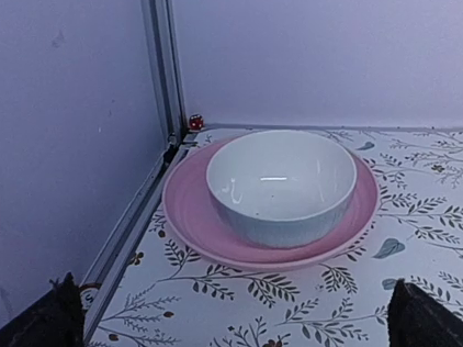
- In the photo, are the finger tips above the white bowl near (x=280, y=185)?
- No.
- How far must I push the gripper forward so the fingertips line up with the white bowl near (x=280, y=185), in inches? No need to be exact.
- That'd be 8in.
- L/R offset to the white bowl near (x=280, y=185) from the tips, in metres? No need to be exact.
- About 0.04m to the right, I think.
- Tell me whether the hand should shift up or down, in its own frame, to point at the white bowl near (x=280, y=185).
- Shift down.
